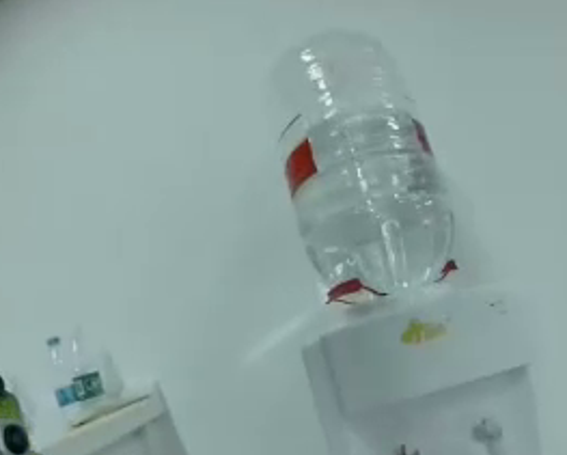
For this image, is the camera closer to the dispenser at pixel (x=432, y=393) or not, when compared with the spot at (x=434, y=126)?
yes
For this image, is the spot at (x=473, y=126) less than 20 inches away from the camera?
no
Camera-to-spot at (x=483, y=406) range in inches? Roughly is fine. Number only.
12
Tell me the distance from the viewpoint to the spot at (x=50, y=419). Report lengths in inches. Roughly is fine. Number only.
29
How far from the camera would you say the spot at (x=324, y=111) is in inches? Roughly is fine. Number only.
19
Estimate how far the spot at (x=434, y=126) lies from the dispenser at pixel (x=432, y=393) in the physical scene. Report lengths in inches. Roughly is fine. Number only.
26
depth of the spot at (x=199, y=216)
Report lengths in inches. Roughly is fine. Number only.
32
